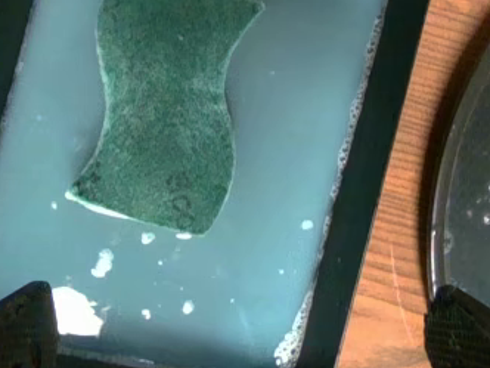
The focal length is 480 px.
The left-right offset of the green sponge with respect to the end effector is 0.035 m to the left.
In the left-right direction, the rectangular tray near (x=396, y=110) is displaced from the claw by 0.074 m to the right.
